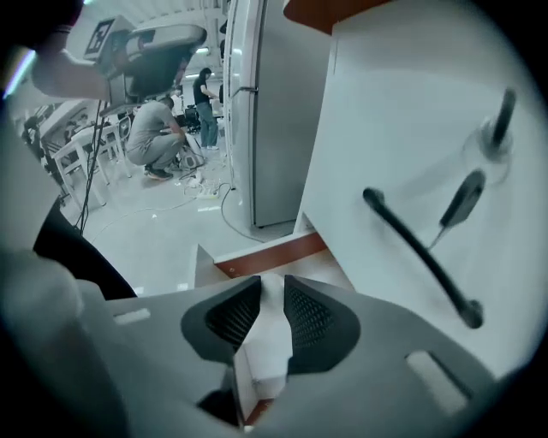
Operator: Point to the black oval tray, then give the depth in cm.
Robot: I can't see the black oval tray here.
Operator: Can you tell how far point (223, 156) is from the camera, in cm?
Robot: 178.9 cm
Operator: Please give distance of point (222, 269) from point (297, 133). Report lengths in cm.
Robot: 55.6 cm
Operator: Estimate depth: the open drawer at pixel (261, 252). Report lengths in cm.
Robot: 25.3 cm
